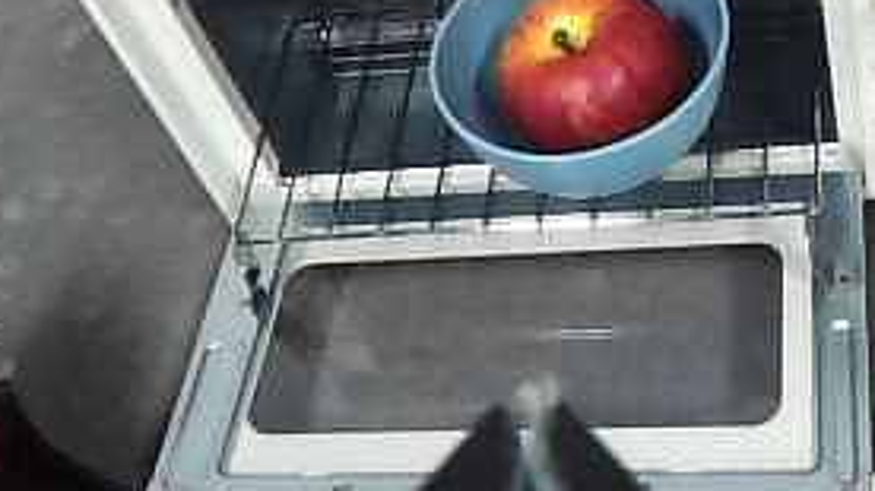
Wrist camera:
After spinning the image half a turn, is the red apple on the left-hand side?
[A] yes
[B] no
Answer: A
To spot the red apple near the beginning of an edge-to-edge sweep of the photo, should the sweep begin at the left or right edge?
[A] right
[B] left
Answer: A
